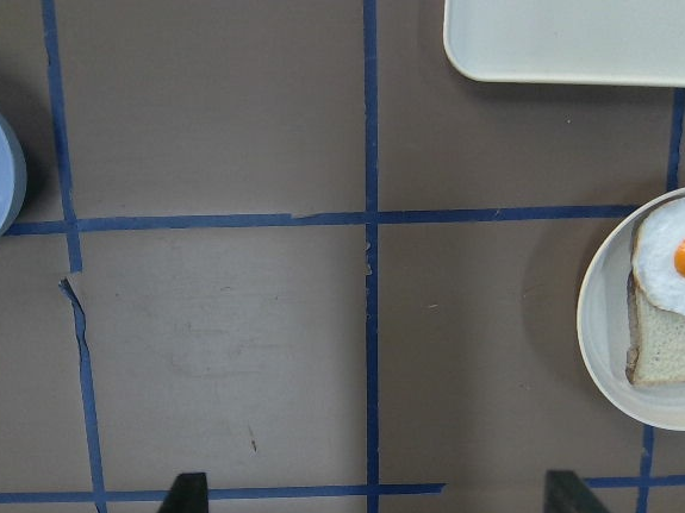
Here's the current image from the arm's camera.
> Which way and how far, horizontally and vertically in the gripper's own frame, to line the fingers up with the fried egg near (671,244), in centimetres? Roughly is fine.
right by 25 cm; up by 6 cm
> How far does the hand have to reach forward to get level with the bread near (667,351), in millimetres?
around 290 mm
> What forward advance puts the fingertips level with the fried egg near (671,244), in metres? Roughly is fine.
around 0.27 m
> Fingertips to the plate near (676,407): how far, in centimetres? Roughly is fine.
around 42 cm
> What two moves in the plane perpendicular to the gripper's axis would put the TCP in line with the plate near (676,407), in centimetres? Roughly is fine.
right by 28 cm; down by 8 cm
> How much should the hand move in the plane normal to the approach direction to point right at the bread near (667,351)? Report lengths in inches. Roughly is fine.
right by 10 in; down by 1 in
